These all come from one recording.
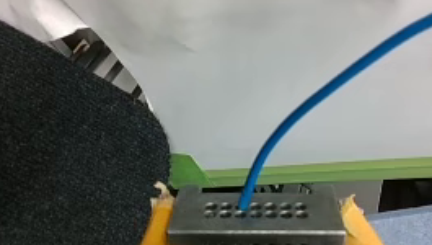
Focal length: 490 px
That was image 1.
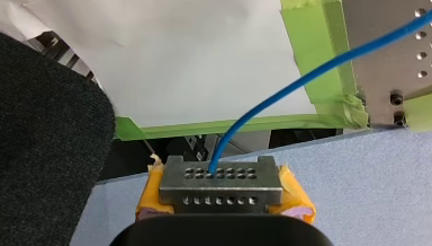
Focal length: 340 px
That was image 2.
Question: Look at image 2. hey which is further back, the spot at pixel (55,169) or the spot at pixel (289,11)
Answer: Farther: the spot at pixel (55,169)

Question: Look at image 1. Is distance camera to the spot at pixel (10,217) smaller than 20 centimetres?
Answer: No.

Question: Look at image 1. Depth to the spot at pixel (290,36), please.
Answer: Looks like 30.1 centimetres.

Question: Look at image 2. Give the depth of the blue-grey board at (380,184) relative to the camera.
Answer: Maybe 38.4 centimetres.

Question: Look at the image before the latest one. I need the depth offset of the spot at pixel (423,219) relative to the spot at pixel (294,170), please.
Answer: Something like -7.1 centimetres.

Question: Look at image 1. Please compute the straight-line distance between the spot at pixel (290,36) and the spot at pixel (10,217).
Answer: About 23.0 centimetres.

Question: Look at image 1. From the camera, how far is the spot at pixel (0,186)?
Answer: Depth: 35.8 centimetres.

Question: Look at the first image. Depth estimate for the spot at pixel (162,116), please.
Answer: About 43.3 centimetres from the camera.

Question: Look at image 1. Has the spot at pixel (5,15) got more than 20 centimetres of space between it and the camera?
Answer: Yes.

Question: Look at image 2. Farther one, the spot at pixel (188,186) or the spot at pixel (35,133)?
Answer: The farther one is the spot at pixel (35,133).

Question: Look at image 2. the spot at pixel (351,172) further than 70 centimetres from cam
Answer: No.

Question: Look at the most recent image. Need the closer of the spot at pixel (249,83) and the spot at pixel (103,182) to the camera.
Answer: It's the spot at pixel (249,83).

